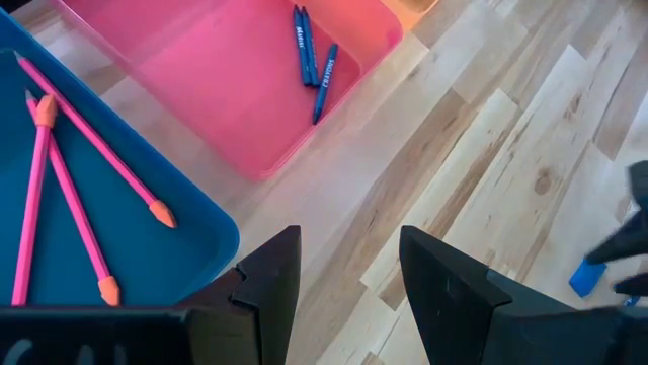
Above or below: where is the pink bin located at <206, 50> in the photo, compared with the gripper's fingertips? The pink bin located at <206, 50> appears above the gripper's fingertips in the photo.
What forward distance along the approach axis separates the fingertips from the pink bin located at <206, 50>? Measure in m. Something like 0.224 metres.
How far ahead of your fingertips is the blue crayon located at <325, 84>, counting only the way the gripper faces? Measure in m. Approx. 0.230 metres.
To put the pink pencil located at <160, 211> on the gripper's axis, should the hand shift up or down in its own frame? The gripper should go down.
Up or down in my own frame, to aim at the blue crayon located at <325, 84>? Up.
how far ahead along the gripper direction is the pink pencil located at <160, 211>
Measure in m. 0.133 metres.
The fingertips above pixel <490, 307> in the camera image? Yes.
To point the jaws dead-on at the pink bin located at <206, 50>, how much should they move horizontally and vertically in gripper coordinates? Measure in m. Move 0.120 metres to the left and 0.070 metres up.
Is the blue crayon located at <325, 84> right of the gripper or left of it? Going by the photo, left.
